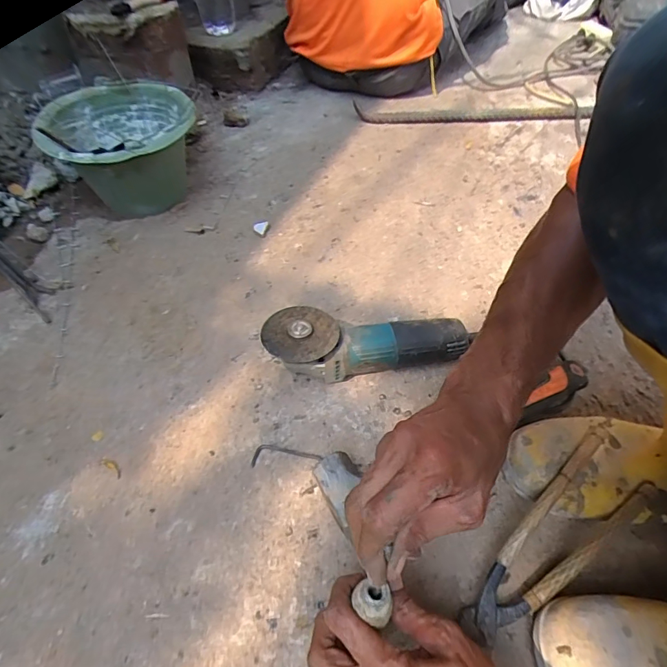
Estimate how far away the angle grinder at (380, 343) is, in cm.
54.9
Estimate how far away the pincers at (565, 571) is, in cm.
40.4
